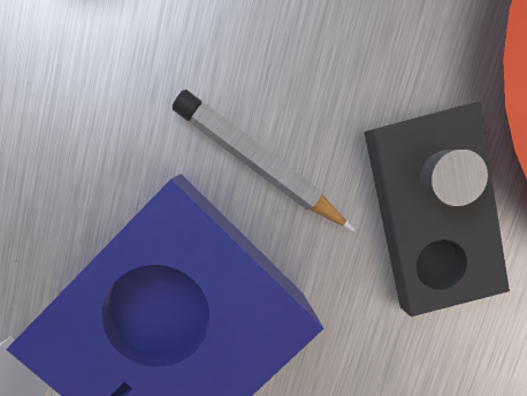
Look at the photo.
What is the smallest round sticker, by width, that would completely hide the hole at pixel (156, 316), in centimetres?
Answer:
4.1
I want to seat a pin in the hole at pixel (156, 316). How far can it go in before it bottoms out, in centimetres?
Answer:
1.2
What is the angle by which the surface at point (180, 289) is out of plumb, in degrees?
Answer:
90
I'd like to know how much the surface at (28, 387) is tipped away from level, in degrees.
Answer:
90
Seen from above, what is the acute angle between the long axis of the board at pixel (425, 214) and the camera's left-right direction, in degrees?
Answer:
76
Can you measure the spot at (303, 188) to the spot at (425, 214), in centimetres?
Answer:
5.5
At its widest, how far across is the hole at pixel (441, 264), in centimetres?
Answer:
2.3
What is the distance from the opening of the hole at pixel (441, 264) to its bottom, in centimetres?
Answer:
1.0
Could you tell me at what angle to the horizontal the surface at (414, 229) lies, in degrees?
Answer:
0
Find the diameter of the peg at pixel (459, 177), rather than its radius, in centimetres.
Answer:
2.3
